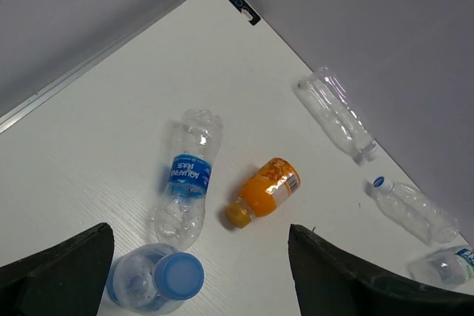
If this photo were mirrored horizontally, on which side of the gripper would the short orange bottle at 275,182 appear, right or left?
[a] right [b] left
[b]
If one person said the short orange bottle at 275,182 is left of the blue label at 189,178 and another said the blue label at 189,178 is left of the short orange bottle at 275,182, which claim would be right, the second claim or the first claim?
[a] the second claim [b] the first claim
[a]
